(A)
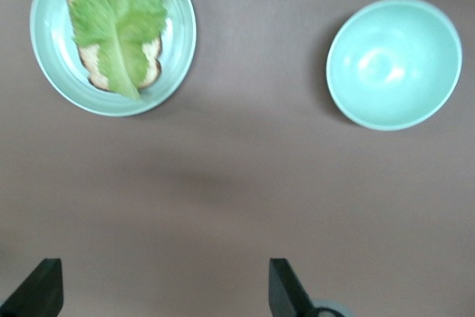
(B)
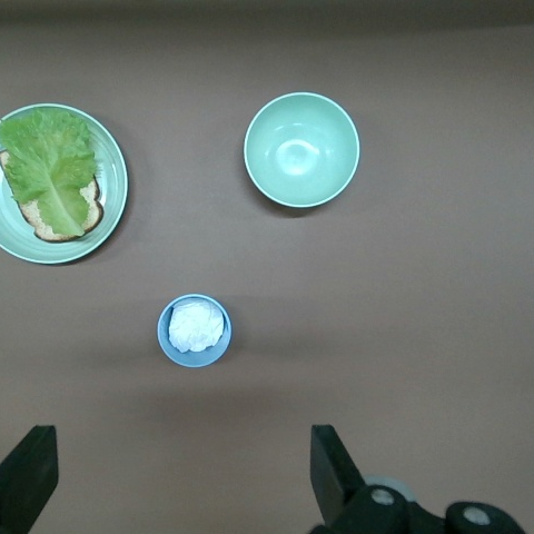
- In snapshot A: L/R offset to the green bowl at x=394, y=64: right by 25 cm
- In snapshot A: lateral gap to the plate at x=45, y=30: left by 17 cm
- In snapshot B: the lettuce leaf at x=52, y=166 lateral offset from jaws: left by 19 cm
